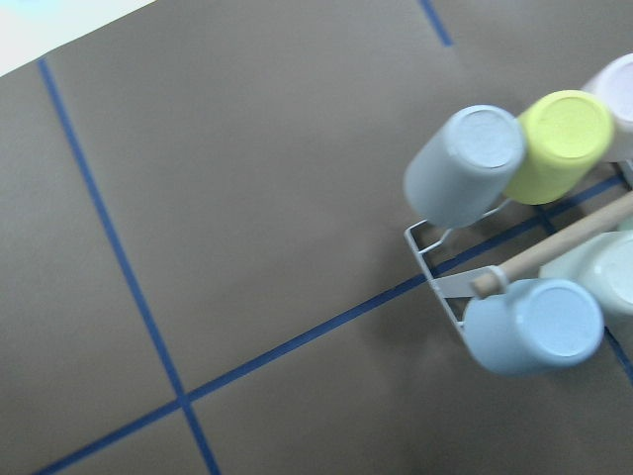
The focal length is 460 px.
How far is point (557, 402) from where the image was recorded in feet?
1.378

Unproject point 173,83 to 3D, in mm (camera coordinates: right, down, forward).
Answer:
(-172, -188, 552)

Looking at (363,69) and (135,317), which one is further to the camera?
(135,317)

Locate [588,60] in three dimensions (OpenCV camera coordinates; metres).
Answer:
(0.266, -0.175, 0.448)

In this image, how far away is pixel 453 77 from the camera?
1.561 feet

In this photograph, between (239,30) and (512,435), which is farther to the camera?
(239,30)

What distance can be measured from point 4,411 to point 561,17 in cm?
77.1

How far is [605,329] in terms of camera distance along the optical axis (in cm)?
41.8

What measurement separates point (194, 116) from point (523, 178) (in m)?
0.374

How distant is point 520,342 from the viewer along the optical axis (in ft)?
0.937

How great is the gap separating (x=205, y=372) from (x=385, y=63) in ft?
1.273

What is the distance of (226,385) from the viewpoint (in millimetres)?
498

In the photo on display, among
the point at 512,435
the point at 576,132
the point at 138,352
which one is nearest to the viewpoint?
the point at 576,132

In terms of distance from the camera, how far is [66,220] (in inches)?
22.40

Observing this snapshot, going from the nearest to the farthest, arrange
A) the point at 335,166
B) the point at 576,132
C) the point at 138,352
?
the point at 576,132
the point at 335,166
the point at 138,352

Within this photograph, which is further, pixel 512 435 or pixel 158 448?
pixel 158 448

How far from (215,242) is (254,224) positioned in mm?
51

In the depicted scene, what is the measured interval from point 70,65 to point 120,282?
0.958ft

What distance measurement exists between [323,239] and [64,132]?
1.205 ft

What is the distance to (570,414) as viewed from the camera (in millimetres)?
417

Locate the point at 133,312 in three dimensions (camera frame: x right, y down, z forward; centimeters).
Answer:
(-21.4, 8.4, 53.5)

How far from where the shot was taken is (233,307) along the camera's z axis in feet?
1.658

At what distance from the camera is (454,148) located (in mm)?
307
